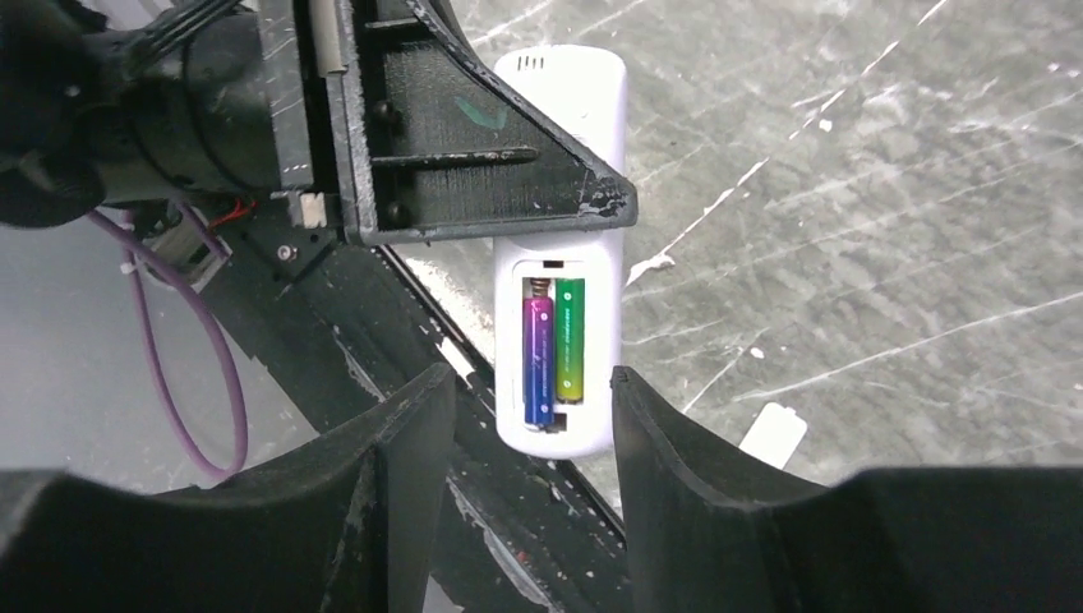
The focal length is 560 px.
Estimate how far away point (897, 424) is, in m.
0.32
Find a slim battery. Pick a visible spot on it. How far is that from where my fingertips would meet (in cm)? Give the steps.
Where the fingertips would meet: pixel (530, 373), depth ≈ 14.9 cm
Slim battery: pixel (570, 286), depth ≈ 18.5 cm
Forward = object depth − fingertip depth = 18.5 − 14.9 = 3.6 cm
Right of the fingertips ≈ 1.2 cm
Down from the fingertips ≈ -2.4 cm
Total distance = √(forward² + right² + down²) = √(3.6² + 1.2² + (-2.4)²) = 4.5 cm
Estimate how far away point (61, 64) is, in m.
0.15
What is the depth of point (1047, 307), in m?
0.31
